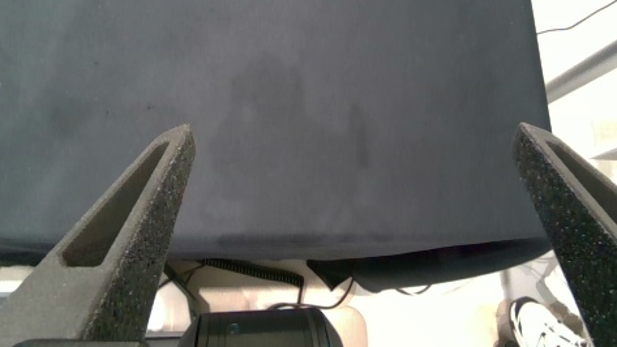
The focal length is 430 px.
[request] Give me the depth of the black mat located at (282, 52).
[reply] 37.1 centimetres
[request] Depth comparison between the point at (73, 335) and the point at (466, 214): which is farther?
[reply] The point at (466, 214)
[request] Identify whichever of the point at (252, 135) and the point at (579, 184) lies farther from the camera.
[reply] The point at (252, 135)
